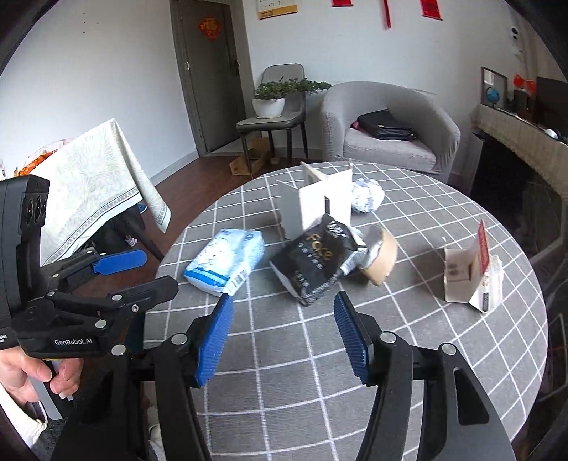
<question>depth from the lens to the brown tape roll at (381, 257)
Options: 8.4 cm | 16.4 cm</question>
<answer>16.4 cm</answer>
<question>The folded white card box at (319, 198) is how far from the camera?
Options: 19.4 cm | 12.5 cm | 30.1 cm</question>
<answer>19.4 cm</answer>
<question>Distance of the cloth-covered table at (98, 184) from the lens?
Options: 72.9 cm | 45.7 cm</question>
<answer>45.7 cm</answer>
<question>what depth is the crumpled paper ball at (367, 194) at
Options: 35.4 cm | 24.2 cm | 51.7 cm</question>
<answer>24.2 cm</answer>
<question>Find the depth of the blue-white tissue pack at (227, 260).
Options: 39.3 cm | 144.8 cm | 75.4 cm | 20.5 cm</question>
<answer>20.5 cm</answer>
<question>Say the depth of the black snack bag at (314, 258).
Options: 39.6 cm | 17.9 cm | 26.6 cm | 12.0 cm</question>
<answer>17.9 cm</answer>
